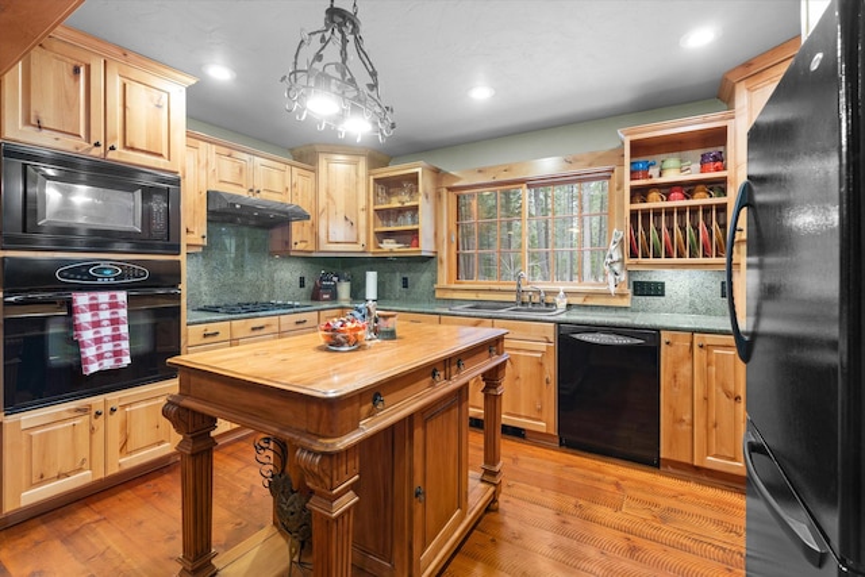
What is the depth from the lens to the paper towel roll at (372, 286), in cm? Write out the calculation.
Opposite edges: (371, 270), (371, 301)
Physical size across the view ≈ 31.8 cm
Size in pixels = 301 − 270 = 31 px
Focal length ≈ 400 px
Distance from the camera = focal length × physical size / size in pixels = 400 × 31.8 / 31 = 410.3 cm
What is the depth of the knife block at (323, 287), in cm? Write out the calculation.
Opposite edges: (325, 270), (325, 301)
Physical size across the view ≈ 32.3 cm
Size in pixels = 301 − 270 = 31 px
Distance from the camera = focal length × physical size / size in pixels = 400 × 32.3 / 31 = 416.8 cm
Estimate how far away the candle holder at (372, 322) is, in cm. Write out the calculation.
Opposite edges: (371, 300), (372, 339)
Physical size across the view ≈ 18.2 cm
Size in pixels = √((372 − 371)² + (339 − 300)²) = 39 px
Distance from the camera = focal length × physical size / size in pixels = 400 × 18.2 / 39 = 186.7 cm
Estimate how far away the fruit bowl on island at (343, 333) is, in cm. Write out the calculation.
Opposite edges: (319, 332), (366, 332)
Physical size across the view ≈ 18.5 cm
Size in pixels = 366 − 319 = 47 px
Distance from the camera = focal length × physical size / size in pixels = 400 × 18.5 / 47 = 157.4 cm
